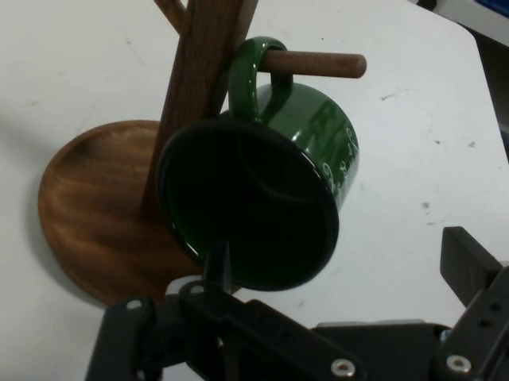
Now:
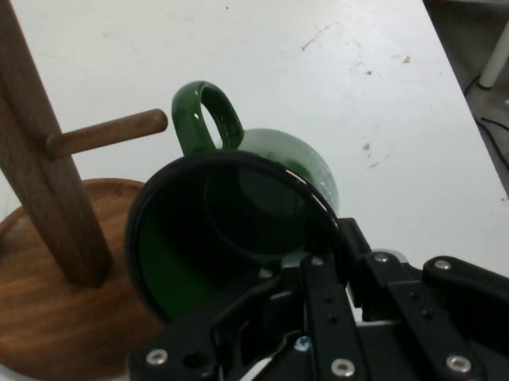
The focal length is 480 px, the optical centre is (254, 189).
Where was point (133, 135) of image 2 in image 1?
[329, 71]
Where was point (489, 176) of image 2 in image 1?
out of view
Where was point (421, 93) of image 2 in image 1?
[480, 177]
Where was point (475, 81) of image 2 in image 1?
hidden
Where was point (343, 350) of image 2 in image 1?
on the gripper
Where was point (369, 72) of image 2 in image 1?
[437, 142]
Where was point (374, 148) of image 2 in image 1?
[433, 208]
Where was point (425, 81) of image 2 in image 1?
[486, 169]
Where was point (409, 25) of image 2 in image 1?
[478, 117]
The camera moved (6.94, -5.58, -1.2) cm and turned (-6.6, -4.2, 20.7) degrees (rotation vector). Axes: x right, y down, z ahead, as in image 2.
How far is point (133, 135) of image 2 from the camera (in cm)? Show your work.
In image 1: (329, 71)
Lens distortion: small
Without the rotation = (329, 71) rotated by (6.6, 4.2, -20.7) degrees = (309, -17)
Shift in x = 309 - 133 = 176 px
Pixels from centre = 309 - 254 = 55 px
Depth = (focal length * move right - pixels from centre * move ahead) / shift = (480 * 6.94 - 55 * (-1.2)) / 176 = (3331.2 - (-66)) / 176 = 3397.2 / 176 = 19.3 cm
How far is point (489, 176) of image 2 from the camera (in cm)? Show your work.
In image 1: out of view, so can't triangulate
Depth by eye ~ 40.9 cm
